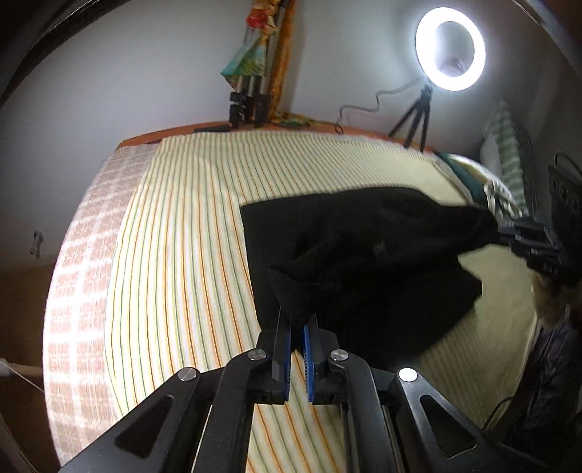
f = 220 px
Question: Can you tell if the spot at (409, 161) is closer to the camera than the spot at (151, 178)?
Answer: No

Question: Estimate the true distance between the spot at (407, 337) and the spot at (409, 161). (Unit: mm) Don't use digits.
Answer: Four hundred thirty-five millimetres

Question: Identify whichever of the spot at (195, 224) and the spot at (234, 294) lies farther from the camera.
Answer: The spot at (195, 224)

